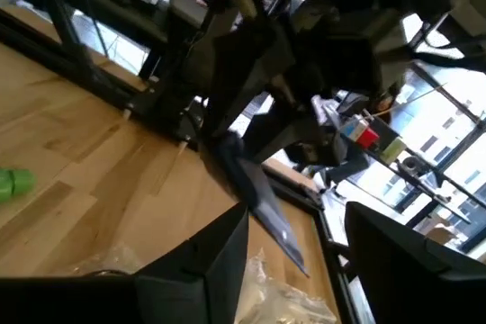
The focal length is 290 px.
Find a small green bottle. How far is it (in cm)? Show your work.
Pixel: (4, 183)
Edges: (7, 169), (7, 200)
Span in the image = 200 − 169 = 31 px
Real span ≈ 2.9 cm
Depth = focal length × real span ÷ span in the image = 290 × 2.9 ÷ 31 = 27.1 cm
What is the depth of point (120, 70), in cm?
61.8
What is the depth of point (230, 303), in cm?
7.8
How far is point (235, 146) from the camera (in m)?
0.177
